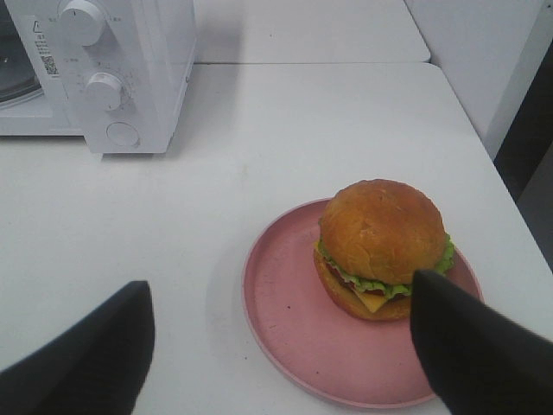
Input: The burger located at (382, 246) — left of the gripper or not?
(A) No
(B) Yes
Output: A
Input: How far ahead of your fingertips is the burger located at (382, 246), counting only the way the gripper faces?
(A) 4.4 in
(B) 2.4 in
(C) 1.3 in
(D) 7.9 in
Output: D
